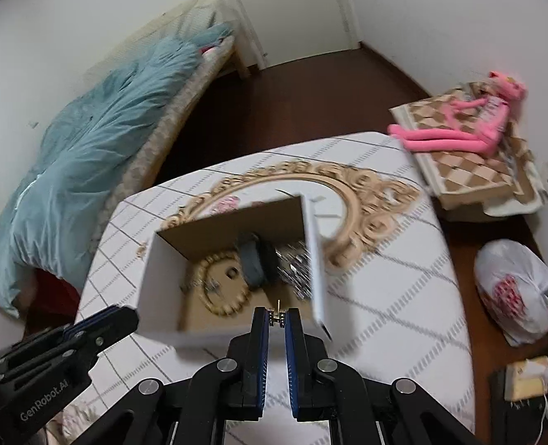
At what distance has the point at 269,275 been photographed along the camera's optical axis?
9.06 inches

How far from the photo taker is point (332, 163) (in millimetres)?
346

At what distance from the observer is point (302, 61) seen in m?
1.960

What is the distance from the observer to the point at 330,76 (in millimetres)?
1580

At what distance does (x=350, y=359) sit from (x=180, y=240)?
0.224 meters

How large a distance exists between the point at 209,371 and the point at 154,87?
939 mm

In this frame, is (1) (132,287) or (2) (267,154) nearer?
(1) (132,287)

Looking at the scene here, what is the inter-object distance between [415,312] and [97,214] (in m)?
0.605

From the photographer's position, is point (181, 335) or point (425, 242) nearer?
point (181, 335)

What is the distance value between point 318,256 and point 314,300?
0.038 m

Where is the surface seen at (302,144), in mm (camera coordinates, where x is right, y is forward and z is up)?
(45, 394, 126)

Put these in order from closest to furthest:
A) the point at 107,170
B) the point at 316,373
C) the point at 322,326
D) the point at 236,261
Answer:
1. the point at 316,373
2. the point at 322,326
3. the point at 236,261
4. the point at 107,170

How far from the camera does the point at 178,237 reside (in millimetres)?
281

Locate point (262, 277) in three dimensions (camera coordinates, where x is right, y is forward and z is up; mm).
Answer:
(-10, 215, -47)

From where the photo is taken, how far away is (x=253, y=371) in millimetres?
72

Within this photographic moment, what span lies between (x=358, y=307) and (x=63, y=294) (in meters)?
0.703

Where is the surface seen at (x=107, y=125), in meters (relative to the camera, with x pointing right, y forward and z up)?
(-0.475, 0.581, 0.296)

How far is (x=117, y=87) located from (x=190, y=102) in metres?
1.032

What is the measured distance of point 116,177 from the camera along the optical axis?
0.550 m

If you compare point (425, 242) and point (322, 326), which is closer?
point (322, 326)

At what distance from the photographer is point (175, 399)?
59mm

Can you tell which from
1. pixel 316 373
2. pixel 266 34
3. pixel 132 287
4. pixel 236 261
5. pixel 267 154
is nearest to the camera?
pixel 316 373

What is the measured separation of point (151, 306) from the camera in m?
0.235
